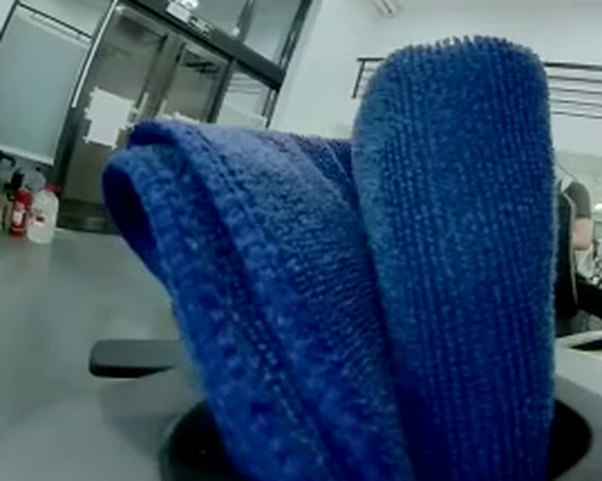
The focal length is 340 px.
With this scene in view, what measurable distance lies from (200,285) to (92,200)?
410.3 centimetres

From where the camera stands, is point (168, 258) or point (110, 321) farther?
point (110, 321)

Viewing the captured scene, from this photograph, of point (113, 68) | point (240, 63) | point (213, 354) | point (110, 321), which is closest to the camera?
point (213, 354)

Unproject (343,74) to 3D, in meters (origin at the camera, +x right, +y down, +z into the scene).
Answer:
(0.609, -2.708, 5.094)

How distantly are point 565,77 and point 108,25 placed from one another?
17.634 feet

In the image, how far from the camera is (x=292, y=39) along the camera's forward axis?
456.0cm

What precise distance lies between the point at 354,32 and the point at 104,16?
12.384 feet

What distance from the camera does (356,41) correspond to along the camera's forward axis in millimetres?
5009

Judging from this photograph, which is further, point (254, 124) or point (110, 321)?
point (254, 124)

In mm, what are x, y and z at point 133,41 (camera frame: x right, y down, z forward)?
(-1906, -1992, 3201)

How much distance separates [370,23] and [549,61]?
319.6 cm

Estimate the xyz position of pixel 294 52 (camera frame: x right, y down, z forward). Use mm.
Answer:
(-209, -2737, 4554)

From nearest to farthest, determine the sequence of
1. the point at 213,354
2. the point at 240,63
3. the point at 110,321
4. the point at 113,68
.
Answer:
the point at 213,354
the point at 110,321
the point at 113,68
the point at 240,63

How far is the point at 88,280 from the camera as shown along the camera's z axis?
2.56 metres

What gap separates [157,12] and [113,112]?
1.18 metres

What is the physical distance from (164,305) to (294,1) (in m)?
4.51

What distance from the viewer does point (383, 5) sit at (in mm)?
4718

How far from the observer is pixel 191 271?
0.359ft

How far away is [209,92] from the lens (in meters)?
4.05

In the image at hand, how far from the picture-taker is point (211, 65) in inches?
154.34

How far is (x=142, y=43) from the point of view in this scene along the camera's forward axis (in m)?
3.27

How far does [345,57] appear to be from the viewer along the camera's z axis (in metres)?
4.97
